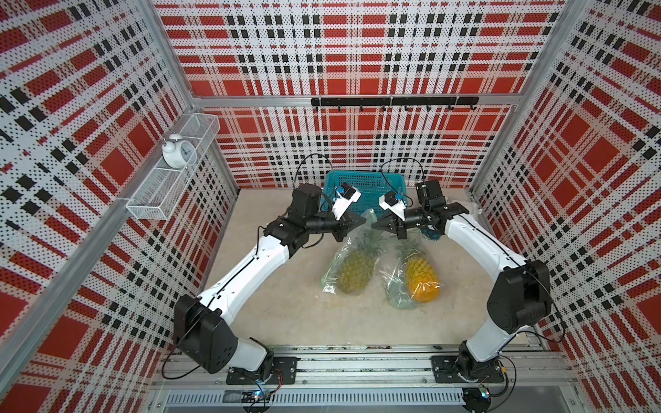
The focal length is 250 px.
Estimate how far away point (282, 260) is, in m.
0.532
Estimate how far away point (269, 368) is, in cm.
67.3
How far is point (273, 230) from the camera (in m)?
0.555
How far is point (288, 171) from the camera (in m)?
1.211
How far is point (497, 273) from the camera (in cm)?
48.9
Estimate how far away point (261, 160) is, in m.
1.149
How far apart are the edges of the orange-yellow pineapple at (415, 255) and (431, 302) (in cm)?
16.2
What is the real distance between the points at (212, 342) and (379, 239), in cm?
54.7
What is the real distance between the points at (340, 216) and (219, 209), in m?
0.740
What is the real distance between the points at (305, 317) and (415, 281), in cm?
38.8
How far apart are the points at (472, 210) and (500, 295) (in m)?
0.576
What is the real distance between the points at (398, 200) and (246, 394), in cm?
69.7
